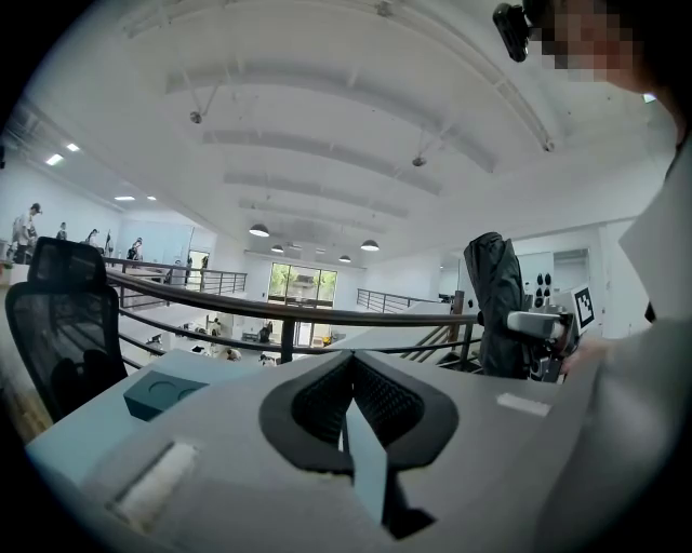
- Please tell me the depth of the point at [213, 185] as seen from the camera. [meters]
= 3.19
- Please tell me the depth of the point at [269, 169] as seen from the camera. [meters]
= 3.41
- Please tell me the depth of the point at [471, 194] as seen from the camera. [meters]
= 3.12
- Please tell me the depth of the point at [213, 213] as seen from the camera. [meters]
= 3.66
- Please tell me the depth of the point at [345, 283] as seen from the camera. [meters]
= 6.25
